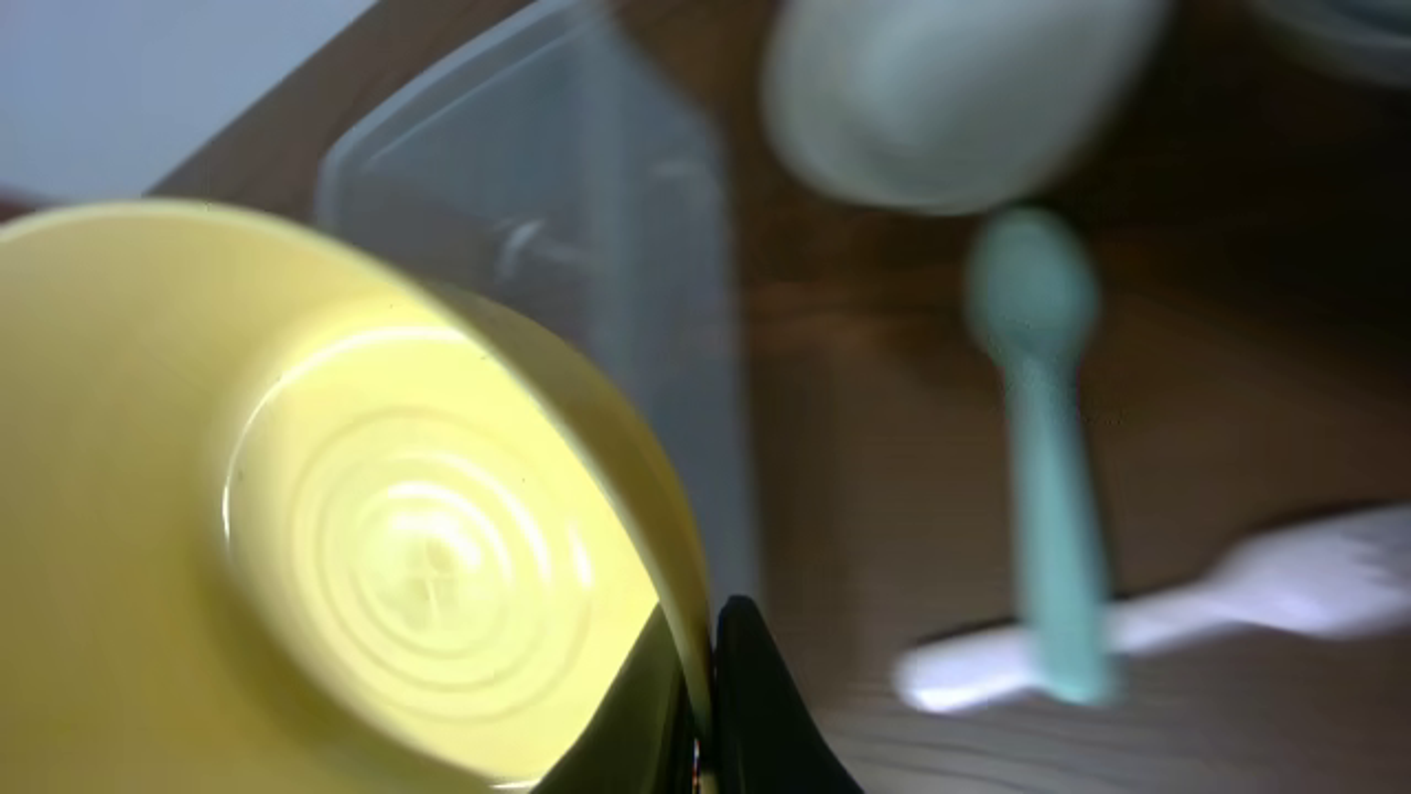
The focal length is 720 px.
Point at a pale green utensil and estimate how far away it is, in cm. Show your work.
Pixel: (1030, 287)
Opposite edges: (1029, 210), (1048, 690)
Span in the image = sqrt((1048 - 1029)^2 + (690 - 210)^2) = 480 px
Real span ≈ 16.0 cm
Distance from the camera = focal length * real span / span in the image = 720 * 16.0 / 480 = 24.0 cm
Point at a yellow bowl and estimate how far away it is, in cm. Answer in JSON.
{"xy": [311, 433], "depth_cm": 12.9}
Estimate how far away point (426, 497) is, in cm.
12.6
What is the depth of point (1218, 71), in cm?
22.3
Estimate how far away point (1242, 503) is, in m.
0.206
